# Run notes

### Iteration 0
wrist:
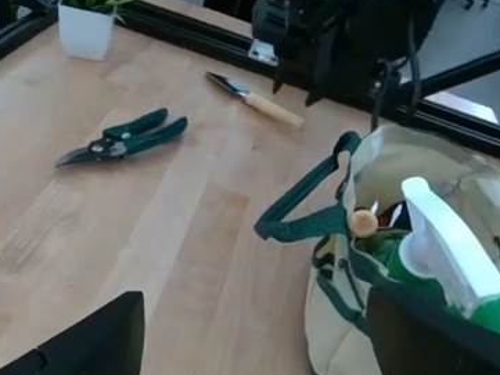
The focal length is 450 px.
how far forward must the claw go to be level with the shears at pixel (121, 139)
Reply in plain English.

I'd say 39.3 centimeters.

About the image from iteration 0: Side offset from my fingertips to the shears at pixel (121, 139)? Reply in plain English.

10.8 centimeters left, approximately.

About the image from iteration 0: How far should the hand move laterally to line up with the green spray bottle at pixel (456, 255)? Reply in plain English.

Probably 9.5 centimeters right.


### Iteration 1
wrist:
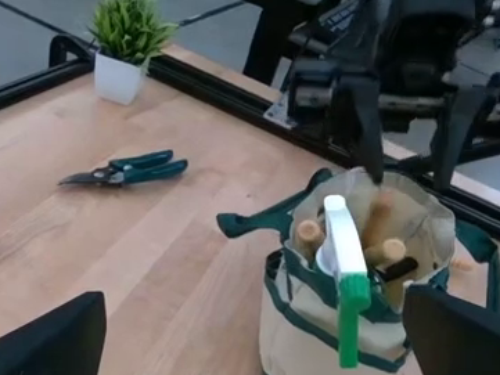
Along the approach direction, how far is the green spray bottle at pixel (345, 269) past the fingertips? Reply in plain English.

Around 11.8 centimeters to go.


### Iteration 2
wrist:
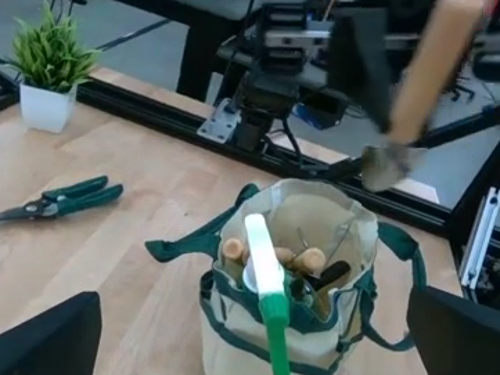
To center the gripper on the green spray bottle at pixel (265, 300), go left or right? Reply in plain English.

Going by the photo, right.


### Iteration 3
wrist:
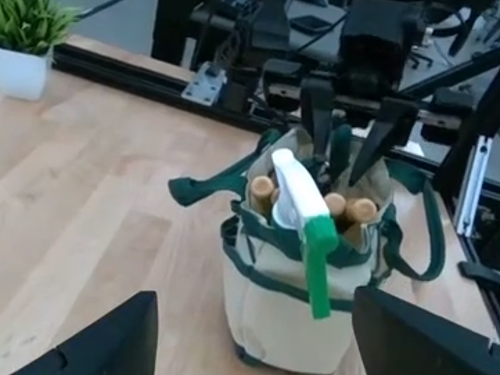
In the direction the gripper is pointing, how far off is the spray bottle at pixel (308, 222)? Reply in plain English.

Around 12.1 centimeters to go.

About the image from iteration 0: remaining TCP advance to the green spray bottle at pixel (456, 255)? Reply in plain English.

Roughly 7.8 centimeters.

